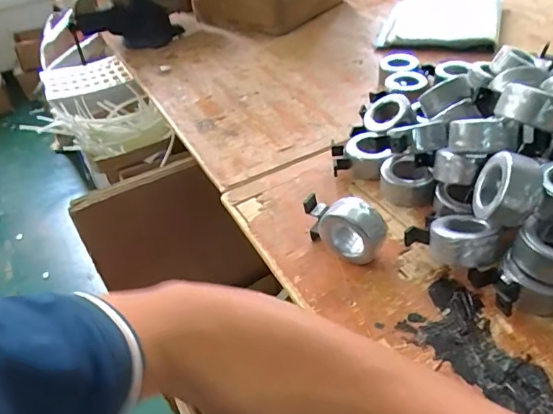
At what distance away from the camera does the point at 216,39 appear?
1.188 m

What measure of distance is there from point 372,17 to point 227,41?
0.395 meters

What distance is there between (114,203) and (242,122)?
0.894 feet

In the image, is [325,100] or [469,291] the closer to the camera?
[469,291]

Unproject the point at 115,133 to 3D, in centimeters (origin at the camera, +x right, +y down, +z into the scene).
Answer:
(-48.0, -22.0, 133.8)

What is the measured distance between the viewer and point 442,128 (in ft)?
1.839

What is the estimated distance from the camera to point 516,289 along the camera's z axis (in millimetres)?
428

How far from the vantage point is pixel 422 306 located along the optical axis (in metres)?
0.465

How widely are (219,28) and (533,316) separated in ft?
3.697

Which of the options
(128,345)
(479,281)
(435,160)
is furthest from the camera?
(435,160)

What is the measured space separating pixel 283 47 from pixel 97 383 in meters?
1.005

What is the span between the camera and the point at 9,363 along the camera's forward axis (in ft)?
0.632

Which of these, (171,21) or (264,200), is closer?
(264,200)

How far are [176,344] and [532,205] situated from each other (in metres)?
0.354

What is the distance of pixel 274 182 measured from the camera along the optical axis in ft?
2.154

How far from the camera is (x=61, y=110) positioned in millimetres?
1323

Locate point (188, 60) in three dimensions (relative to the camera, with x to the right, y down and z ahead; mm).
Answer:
(-206, -345, 1056)

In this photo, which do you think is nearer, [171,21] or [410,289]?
[410,289]

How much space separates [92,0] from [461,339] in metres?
1.047

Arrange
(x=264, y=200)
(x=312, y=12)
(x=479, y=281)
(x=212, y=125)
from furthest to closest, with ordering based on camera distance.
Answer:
(x=312, y=12), (x=212, y=125), (x=264, y=200), (x=479, y=281)

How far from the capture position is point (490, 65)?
0.682 m

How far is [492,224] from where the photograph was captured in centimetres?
47.3

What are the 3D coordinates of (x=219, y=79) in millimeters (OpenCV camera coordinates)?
(-128, -285, 1005)
